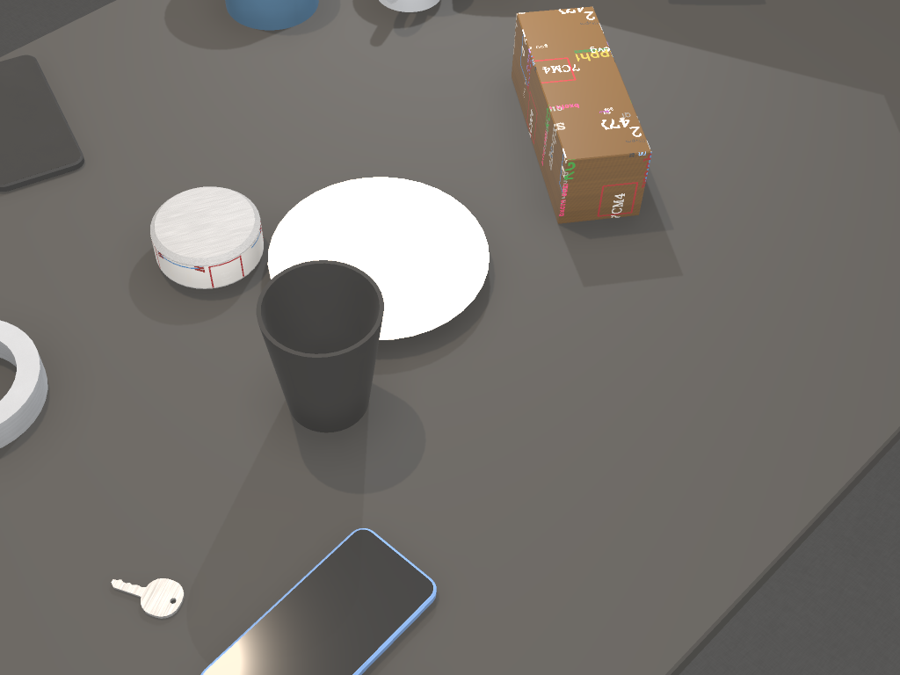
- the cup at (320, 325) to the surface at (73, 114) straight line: 36.4 cm.
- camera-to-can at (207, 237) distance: 92.6 cm.
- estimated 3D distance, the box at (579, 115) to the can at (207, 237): 31.0 cm.
